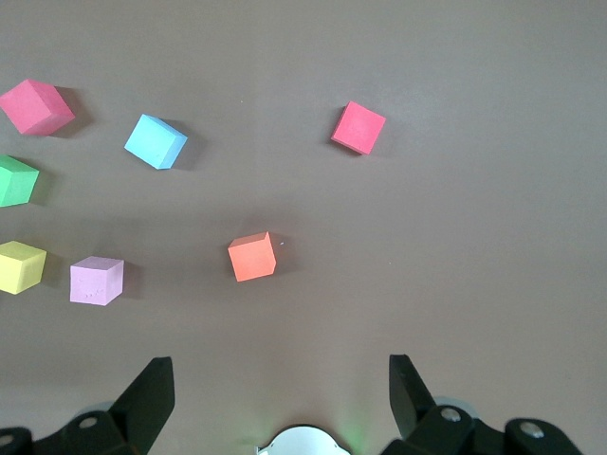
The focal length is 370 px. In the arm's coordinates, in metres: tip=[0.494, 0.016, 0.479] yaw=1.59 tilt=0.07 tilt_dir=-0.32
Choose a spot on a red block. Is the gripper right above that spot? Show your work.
Red block: pixel (251, 253)
Spot straight below the gripper: (303, 212)
Error right in the image ~ -0.083 m
Error up in the image ~ -0.058 m
Image right, in the arm's axes = (cos(yaw), sin(yaw)) = (cos(1.59), sin(1.59)) = (-0.019, 1.000)
Image up, in the arm's axes = (-sin(yaw), cos(yaw)) = (-1.000, -0.019)
Move = error right * image right + error up * image up = -0.083 * (-0.019, 1.000) + (-0.058) * (-1.000, -0.019) = (0.060, -0.082) m
New position = tip + move = (0.494, 0.016) + (0.060, -0.082) = (0.554, -0.066) m
Length of the move = sqrt(0.060**2 + (-0.082)**2) = 0.102 m
Lined up (within 0.02 m)? 0.102 >= 0.02, so no
